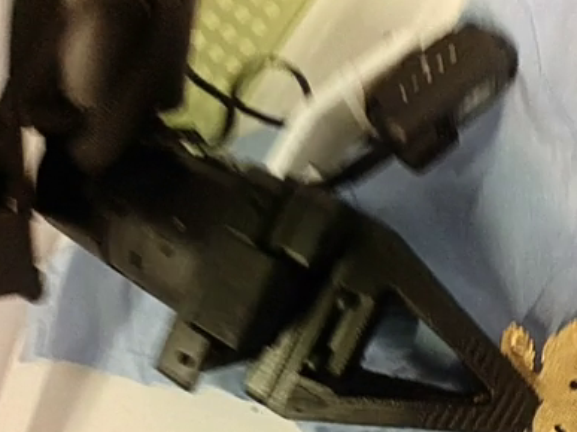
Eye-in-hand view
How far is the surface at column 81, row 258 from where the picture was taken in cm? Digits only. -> 41.9
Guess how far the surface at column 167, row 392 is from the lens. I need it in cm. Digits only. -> 29.0
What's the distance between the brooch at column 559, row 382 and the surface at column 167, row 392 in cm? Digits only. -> 22.5
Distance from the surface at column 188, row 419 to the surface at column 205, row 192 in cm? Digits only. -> 15.9
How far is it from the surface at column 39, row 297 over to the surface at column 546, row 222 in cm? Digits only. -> 19.0
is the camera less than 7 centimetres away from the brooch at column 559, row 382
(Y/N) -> N
